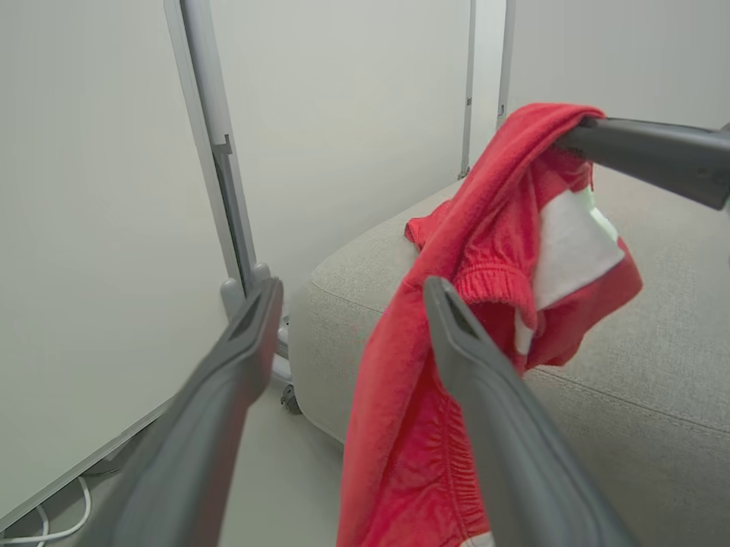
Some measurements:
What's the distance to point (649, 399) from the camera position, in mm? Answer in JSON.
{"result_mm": 282}

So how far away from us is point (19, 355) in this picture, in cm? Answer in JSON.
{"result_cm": 46.5}

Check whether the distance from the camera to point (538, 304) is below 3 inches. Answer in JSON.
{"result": false}

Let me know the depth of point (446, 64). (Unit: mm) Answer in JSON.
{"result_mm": 1158}

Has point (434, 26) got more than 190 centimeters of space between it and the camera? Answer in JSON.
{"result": false}

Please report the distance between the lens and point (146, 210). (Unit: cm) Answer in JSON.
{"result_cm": 55.5}

